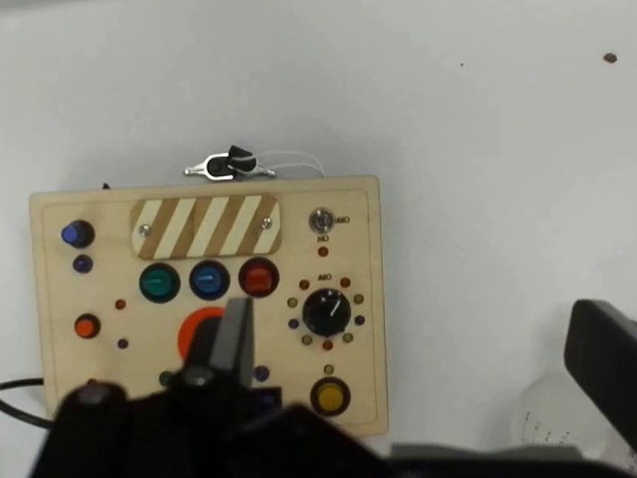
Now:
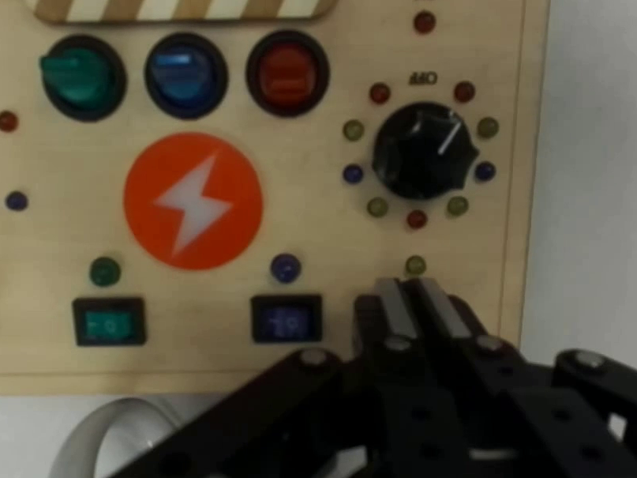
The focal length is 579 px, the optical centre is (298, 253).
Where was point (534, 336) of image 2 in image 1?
[403, 408]
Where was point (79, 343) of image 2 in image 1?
hidden
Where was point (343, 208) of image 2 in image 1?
[290, 341]
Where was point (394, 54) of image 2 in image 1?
[310, 266]
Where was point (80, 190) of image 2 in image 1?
[155, 337]
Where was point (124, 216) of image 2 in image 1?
[178, 350]
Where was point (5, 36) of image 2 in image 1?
[122, 264]
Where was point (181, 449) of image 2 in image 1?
on the gripper
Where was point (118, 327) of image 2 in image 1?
hidden
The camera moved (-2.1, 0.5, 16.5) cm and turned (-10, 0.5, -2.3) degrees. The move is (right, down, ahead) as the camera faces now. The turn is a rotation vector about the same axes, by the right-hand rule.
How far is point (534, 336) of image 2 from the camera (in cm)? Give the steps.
Same point in image 1: (403, 408)
Lens distortion: small
Corrected for the turn = (403, 408) rotated by (10, -0.5, 2.3) degrees = (391, 307)
Shift in x = 391 - 534 = -143 px
Pixels from centre = 391 - 298 = 93 px
Depth = (focal length × move right - pixels from centre × move ahead) / shift = (579 × (-2.1) - 93 × 16.5) / (-143) = (-1215.9 - 1534.5) / (-143) = -2750.4 / (-143) = 19.2 cm
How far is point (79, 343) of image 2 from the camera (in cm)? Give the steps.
Same point in image 1: hidden, so can't triangulate
Depth ≈ 18.0 cm
